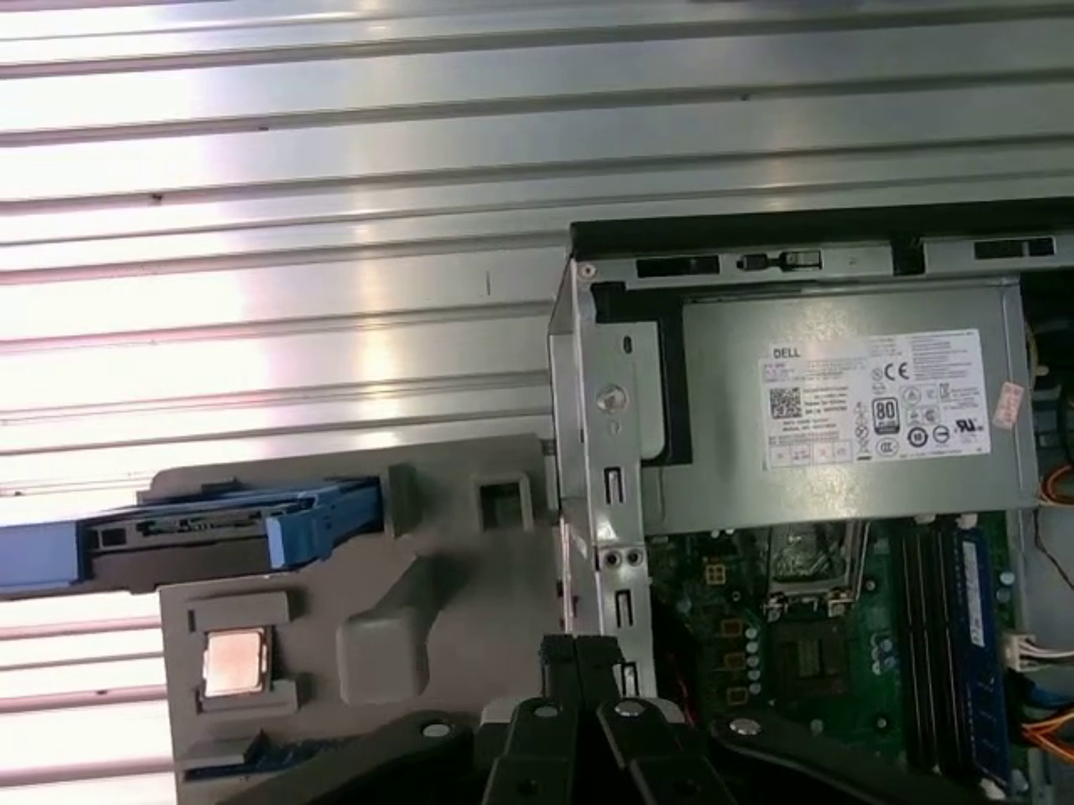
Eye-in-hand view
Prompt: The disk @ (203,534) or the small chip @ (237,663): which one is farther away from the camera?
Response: I think the small chip.

